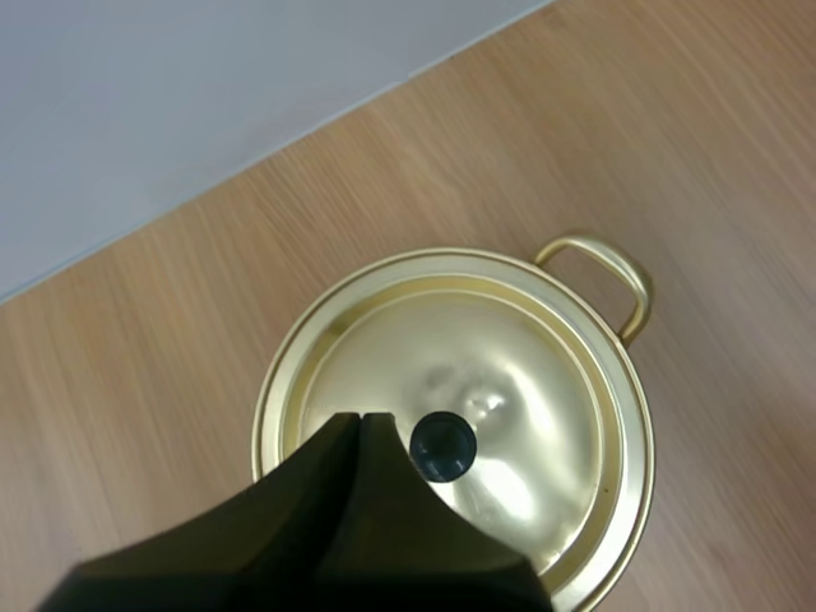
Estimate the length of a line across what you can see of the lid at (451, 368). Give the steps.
Actual size ≈ 15.7 cm
Edges: (312, 308), (653, 457)
Size in pixels = √((653 - 312)² + (457 - 308)²) = 372 px
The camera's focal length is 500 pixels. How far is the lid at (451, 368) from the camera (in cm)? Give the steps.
Depth = focal length × actual size / size in pixels = 500 × 15.7 / 372 = 21.1 cm
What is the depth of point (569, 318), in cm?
21.3
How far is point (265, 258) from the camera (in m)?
0.308
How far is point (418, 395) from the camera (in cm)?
21.9
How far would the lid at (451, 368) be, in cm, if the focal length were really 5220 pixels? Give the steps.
Depth = focal length × actual size / size in pixels = 5220 × 15.7 / 372 = 220.3 cm
